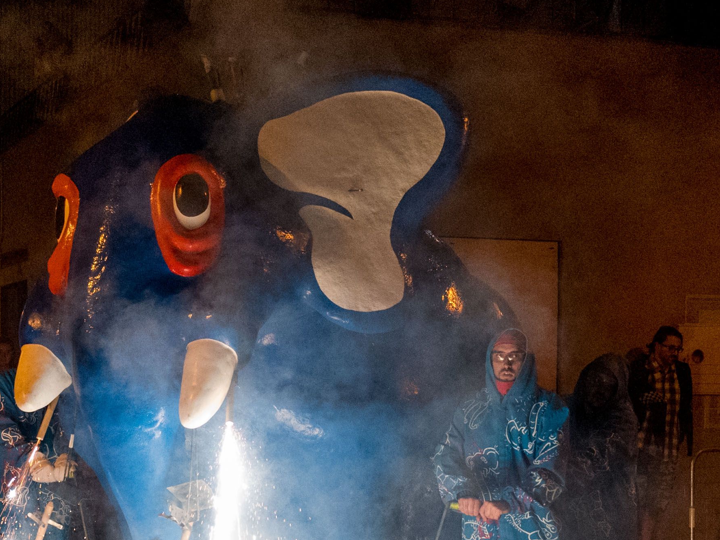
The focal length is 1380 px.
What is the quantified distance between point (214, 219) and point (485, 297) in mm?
1260

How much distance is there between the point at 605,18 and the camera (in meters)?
13.4

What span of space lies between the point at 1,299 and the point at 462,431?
12.0 meters

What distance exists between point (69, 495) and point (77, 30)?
22.1 feet

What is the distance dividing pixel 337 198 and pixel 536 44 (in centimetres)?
807

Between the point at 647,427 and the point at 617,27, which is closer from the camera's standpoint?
the point at 647,427

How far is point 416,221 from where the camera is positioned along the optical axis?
4.77 m

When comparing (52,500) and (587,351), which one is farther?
(587,351)

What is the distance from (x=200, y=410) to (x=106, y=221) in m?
0.69

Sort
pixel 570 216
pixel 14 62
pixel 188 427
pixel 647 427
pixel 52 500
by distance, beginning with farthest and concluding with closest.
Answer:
pixel 570 216 → pixel 647 427 → pixel 14 62 → pixel 52 500 → pixel 188 427

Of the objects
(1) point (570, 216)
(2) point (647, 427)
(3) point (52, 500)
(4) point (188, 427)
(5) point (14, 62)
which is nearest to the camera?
(4) point (188, 427)

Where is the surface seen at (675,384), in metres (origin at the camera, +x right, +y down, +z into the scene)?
(2.47, 0.91, 10.97)

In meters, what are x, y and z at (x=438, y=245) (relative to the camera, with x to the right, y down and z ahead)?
(0.28, -0.09, 5.05)

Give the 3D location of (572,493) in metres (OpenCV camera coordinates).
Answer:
(0.97, 1.02, 6.31)

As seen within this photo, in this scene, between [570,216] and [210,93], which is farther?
[570,216]

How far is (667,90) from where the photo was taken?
1315cm

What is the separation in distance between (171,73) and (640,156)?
8.43 metres

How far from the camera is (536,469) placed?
560 centimetres

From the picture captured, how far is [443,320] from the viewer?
16.1 feet

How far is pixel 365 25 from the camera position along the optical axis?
456 inches

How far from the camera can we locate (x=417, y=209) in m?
4.74

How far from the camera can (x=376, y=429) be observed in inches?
185

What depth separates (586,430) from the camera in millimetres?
6415
